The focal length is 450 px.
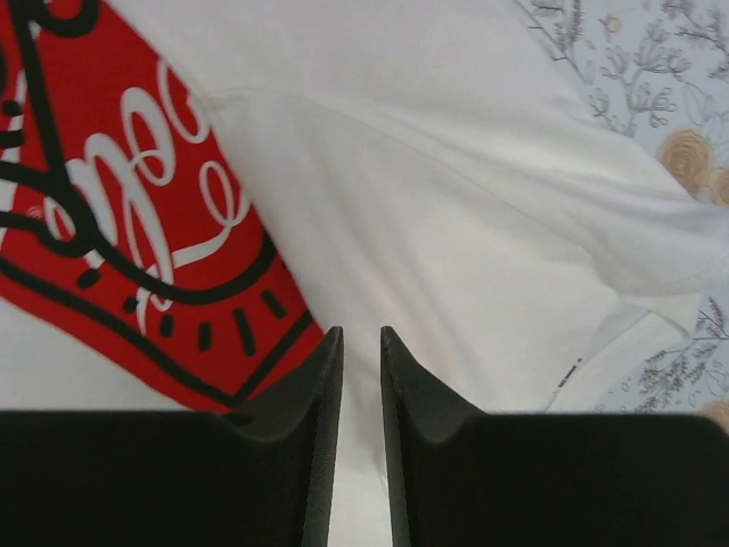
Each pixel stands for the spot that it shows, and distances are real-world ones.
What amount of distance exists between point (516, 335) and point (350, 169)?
13.1 centimetres

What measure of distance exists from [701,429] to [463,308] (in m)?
0.210

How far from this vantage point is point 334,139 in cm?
20.8

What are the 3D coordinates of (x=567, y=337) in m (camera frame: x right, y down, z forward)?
(0.118, 0.035, 0.260)

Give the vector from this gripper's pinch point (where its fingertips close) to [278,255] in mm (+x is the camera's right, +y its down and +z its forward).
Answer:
(-40, -30, 64)

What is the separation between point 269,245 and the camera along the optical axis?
8.32 inches

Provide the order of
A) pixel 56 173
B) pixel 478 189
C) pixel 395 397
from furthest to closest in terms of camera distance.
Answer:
pixel 478 189 → pixel 56 173 → pixel 395 397

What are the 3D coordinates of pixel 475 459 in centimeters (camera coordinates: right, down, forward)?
(0.8, 1.3, 3.3)

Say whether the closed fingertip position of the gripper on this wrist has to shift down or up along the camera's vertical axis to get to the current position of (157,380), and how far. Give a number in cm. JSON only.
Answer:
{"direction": "down", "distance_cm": 2.9}

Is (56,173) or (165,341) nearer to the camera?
(56,173)

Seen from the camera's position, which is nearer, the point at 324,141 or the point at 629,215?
the point at 324,141

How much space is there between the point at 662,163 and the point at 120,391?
31.0 cm

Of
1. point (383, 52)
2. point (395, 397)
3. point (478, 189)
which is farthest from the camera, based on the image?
point (478, 189)

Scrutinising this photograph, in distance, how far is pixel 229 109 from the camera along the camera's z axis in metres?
0.196

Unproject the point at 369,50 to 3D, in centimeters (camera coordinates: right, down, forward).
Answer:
(0.2, -10.4, 20.3)

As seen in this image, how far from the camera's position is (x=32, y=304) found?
0.632 feet

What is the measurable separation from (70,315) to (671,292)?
1.056ft

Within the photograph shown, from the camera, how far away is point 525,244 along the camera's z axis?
24.2cm

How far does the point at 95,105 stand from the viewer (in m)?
0.182

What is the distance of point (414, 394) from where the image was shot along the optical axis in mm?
88

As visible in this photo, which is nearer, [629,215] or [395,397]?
[395,397]

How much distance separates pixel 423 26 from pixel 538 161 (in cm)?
8.8

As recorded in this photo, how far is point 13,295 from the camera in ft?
0.624

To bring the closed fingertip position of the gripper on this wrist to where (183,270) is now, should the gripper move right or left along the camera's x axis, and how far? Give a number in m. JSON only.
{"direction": "left", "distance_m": 0.082}

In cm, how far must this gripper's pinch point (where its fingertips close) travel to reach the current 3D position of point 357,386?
9.6

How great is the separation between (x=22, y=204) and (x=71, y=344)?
0.063 metres

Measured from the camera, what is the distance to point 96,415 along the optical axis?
34 millimetres
